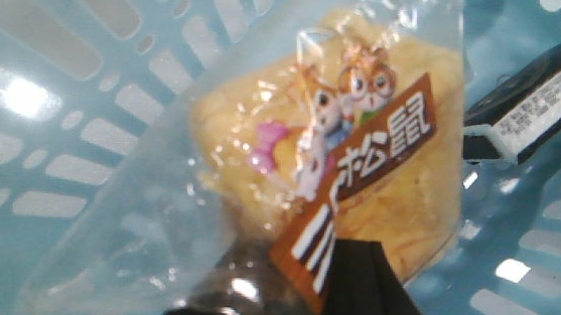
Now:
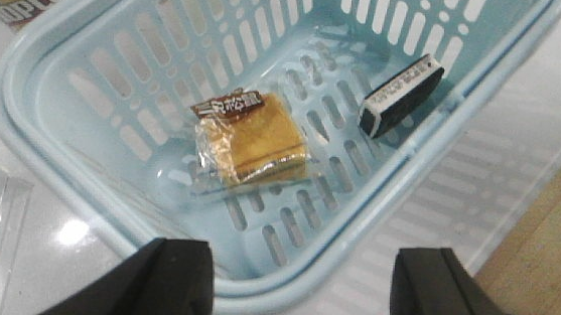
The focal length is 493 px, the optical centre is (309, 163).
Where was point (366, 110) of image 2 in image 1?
[483, 138]
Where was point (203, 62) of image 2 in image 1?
[175, 41]
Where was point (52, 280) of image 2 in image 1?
out of view
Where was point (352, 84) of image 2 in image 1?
hidden
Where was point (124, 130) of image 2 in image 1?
[20, 199]
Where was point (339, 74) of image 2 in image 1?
hidden
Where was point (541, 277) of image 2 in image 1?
hidden
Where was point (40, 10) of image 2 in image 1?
out of view
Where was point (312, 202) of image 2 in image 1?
hidden
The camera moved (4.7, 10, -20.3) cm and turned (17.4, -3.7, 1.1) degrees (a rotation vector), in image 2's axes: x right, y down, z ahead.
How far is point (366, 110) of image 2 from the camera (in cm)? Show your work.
In image 1: (483, 138)
Lens distortion: small
Corrected for the turn = (483, 138) rotated by (-17.4, 3.7, -1.1) degrees = (527, 288)
Parallax in y = 288 - 110 = 178 px
Pixels from centre = 288 - 163 = 125 px
Depth = (focal length × move down - pixels from centre × move ahead) / parallax = (493 × 10 - 125 × (-20.3)) / 178 = (4930 - (-2537.5)) / 178 = 7467.5 / 178 = 42.0 cm
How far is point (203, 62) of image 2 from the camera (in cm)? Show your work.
In image 1: (175, 41)
Lens distortion: small
Corrected for the turn = (175, 41) rotated by (-17.4, 3.7, -1.1) degrees = (211, 196)
Parallax in y = 196 - 62 = 134 px
Pixels from centre = 196 - 163 = 33 px
Depth = (focal length × move down - pixels from centre × move ahead) / parallax = (493 × 10 - 33 × (-20.3)) / 134 = (4930 - (-669.9)) / 134 = 5599.9 / 134 = 41.8 cm
